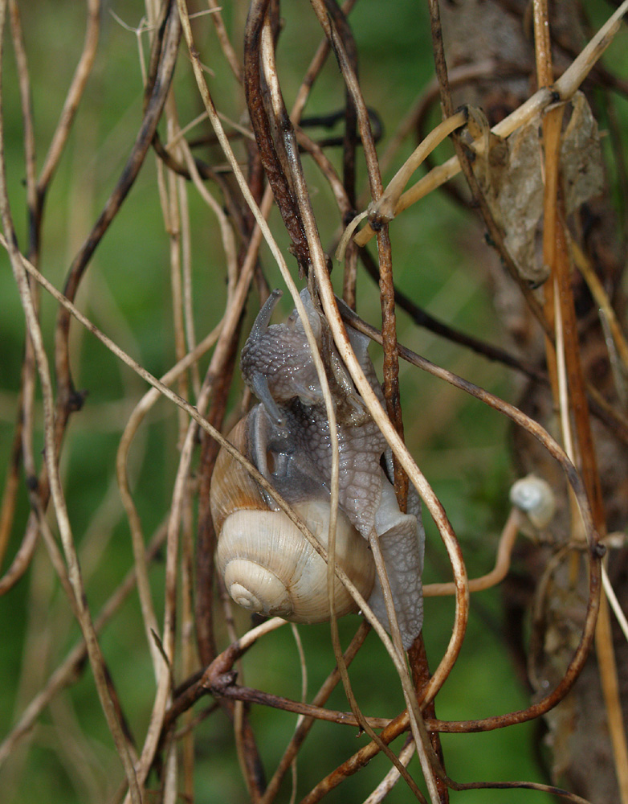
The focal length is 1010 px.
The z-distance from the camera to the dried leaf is 19.0 cm.
